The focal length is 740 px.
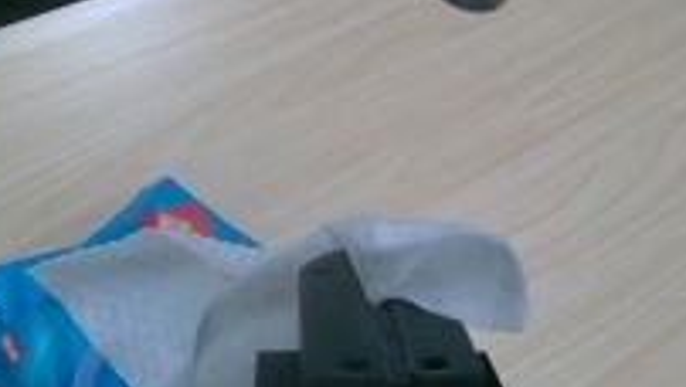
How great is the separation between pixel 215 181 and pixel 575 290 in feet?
0.579

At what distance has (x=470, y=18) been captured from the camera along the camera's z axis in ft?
1.468

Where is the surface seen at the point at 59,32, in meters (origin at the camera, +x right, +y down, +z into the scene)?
(-0.147, -0.083, 0.381)

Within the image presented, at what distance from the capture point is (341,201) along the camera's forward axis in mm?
354

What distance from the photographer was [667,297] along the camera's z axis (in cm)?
35.9

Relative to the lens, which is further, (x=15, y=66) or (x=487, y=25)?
(x=487, y=25)

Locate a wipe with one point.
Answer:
(388, 266)

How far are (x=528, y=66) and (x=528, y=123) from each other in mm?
44

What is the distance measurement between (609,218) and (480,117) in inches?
3.32

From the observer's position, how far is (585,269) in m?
0.359

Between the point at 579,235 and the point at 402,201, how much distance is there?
3.52 inches

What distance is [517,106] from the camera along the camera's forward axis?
1.356ft

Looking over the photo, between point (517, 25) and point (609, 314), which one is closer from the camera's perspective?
point (609, 314)

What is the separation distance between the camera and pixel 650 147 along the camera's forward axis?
0.415 m

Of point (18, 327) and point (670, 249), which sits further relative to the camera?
point (670, 249)

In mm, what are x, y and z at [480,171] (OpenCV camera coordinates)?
(69, -10, 382)

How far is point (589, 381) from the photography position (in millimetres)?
324

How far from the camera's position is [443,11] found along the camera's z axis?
1.466 feet
